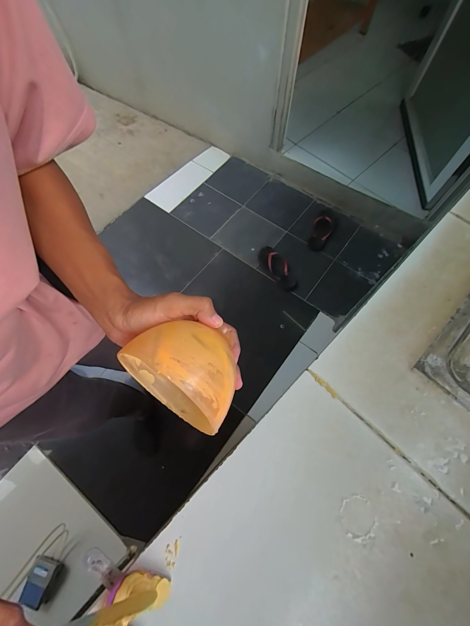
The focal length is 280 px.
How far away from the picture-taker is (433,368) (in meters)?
0.387

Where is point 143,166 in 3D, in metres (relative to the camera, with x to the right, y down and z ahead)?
(-0.560, -0.897, 1.711)

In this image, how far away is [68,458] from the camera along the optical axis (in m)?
1.081

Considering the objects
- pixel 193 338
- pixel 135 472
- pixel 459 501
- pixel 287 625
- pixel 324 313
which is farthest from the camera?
pixel 324 313

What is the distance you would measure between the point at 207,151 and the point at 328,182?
0.778 meters

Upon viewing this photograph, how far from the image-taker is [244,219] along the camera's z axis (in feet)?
5.068

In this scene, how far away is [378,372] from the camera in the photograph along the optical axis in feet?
1.273

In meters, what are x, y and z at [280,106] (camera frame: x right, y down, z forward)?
(0.239, -1.094, 1.477)

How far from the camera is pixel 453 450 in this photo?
35.2 cm

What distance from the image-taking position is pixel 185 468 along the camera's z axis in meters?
1.041

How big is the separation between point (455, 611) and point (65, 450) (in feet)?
3.999

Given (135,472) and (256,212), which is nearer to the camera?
(135,472)

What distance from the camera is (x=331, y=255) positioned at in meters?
1.425

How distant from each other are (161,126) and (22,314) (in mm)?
1988

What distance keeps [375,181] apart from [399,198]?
15.0 centimetres

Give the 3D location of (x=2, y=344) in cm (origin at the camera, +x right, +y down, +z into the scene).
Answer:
(-29.6, 4.1, 35.6)

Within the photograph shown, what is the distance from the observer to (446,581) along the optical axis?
0.301 m

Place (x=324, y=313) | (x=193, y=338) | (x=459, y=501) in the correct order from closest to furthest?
(x=193, y=338) → (x=459, y=501) → (x=324, y=313)

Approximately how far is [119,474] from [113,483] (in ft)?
0.118

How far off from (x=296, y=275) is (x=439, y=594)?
3.923 ft

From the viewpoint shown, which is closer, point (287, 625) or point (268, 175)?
point (287, 625)

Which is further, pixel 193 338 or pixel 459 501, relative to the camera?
pixel 459 501

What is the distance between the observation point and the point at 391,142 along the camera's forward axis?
5.057 feet
